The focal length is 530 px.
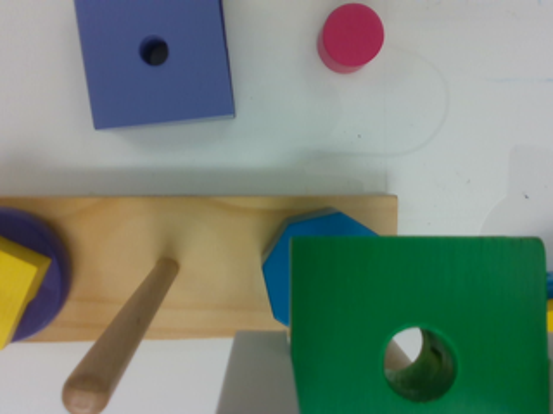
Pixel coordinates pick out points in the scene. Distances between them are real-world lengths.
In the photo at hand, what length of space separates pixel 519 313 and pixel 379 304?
28mm

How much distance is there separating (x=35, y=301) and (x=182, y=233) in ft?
0.289

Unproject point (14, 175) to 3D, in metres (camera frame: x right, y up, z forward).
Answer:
(-0.160, 0.019, 0.326)

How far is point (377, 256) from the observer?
0.109 metres

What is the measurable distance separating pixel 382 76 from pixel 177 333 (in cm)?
20.3

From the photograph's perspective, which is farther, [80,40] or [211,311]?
[211,311]

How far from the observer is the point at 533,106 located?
0.337 meters

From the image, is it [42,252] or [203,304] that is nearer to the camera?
[42,252]

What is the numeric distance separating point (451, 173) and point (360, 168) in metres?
0.059

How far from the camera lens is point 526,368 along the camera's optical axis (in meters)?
0.108

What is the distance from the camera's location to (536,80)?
0.336 metres

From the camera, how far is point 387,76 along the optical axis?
13.04 inches

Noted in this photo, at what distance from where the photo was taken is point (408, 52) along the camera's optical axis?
13.00 inches

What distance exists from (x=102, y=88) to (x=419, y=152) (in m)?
0.194

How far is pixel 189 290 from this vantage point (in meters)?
0.321

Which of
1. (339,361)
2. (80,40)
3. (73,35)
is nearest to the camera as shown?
(339,361)

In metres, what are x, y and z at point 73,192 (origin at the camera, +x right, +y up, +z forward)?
(-0.126, 0.008, 0.329)

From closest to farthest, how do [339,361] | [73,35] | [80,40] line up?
[339,361], [80,40], [73,35]

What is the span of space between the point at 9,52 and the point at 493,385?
1.049ft

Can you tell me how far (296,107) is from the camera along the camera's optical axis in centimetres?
33.1

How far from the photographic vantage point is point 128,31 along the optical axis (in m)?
0.294

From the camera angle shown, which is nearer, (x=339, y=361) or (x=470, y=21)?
(x=339, y=361)

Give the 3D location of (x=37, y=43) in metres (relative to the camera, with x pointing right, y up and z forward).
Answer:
(-0.143, 0.097, 0.319)
